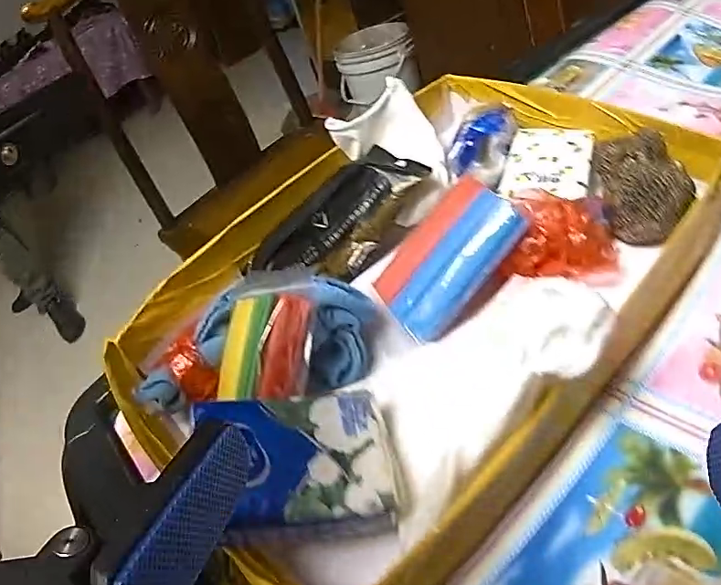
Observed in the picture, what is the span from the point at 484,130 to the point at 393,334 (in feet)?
0.466

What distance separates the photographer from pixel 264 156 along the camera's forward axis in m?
1.097

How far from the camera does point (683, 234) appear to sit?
8.22 inches

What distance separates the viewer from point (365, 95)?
194.1cm

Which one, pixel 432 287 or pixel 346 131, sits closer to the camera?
pixel 432 287

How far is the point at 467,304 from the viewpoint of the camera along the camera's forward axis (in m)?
0.261

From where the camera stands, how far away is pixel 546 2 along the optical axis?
4.459 feet

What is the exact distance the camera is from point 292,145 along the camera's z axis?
1.096 metres

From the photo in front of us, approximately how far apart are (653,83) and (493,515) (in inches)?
13.98

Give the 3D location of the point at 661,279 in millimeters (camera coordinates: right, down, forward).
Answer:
(124, -4, 210)

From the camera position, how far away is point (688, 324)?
0.221 m

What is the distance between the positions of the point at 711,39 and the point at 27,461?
197.8 cm

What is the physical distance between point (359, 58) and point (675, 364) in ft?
6.132

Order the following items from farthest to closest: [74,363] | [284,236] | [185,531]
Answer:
[74,363], [284,236], [185,531]

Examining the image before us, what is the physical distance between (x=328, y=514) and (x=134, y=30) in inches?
37.78

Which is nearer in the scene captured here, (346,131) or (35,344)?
(346,131)

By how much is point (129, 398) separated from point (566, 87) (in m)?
0.371

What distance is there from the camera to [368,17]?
199.1 cm

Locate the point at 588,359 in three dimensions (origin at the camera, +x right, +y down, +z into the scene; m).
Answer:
(0.081, 0.025, 0.189)

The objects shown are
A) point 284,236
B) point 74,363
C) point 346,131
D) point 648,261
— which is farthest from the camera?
point 74,363

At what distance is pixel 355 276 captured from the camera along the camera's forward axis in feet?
1.018

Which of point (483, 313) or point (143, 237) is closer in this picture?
point (483, 313)

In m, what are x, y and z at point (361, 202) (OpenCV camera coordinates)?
(0.000, -0.050, 0.309)
